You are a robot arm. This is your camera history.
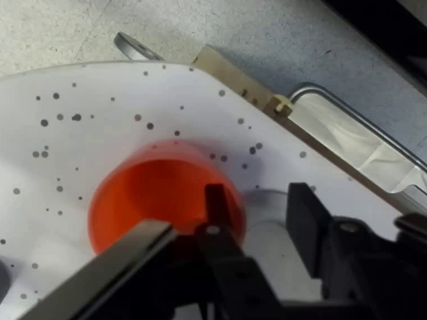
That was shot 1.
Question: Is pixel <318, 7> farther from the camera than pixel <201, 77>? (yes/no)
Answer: yes

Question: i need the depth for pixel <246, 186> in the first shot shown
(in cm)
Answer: Roughly 18.9 centimetres from the viewpoint.

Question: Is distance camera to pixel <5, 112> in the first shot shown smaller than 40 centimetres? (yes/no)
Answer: yes

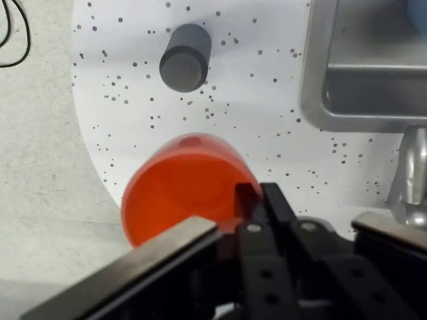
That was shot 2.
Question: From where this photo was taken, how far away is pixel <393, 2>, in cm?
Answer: It's roughly 31.6 centimetres from the lens.

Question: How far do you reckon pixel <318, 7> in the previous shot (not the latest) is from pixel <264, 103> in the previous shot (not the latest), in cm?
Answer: Roughly 59.2 centimetres.

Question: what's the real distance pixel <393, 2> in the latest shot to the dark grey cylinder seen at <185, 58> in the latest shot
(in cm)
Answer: Estimated: 18.7 centimetres.

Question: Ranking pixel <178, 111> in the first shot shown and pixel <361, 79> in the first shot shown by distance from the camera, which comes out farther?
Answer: Pixel <361, 79> in the first shot shown, by depth.

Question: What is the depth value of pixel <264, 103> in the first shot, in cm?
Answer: Looks like 19.8 centimetres.

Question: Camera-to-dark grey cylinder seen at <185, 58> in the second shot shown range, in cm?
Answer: Approximately 22.5 centimetres.

